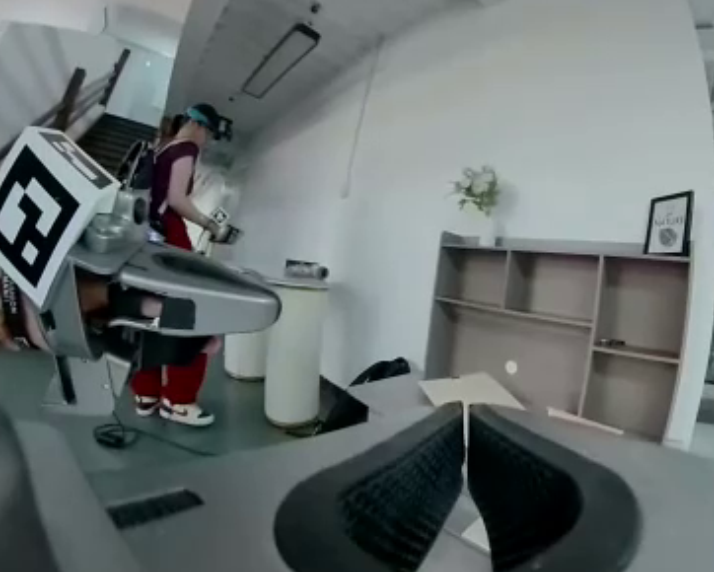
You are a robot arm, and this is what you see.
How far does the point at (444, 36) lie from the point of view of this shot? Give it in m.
Estimated at 1.33 m.
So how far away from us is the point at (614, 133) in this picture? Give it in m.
0.65 m or so.
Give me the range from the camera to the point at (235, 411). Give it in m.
Approximately 1.57 m.
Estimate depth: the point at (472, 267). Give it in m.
The point at (472, 267) sits about 1.11 m away.
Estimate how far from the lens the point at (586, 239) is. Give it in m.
It's about 0.75 m away.
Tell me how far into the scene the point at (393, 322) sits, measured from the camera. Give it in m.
The point at (393, 322) sits about 1.47 m away.
